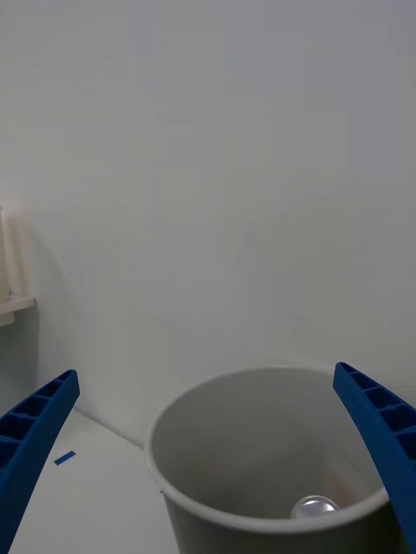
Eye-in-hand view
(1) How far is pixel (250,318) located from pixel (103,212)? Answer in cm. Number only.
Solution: 31.9
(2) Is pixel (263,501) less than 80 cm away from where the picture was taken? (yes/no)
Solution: yes
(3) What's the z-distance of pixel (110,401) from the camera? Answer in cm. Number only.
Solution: 68.6
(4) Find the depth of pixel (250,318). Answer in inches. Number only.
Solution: 16.4
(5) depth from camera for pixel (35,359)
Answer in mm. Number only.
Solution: 888
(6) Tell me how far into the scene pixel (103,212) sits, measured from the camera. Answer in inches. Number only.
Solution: 22.5
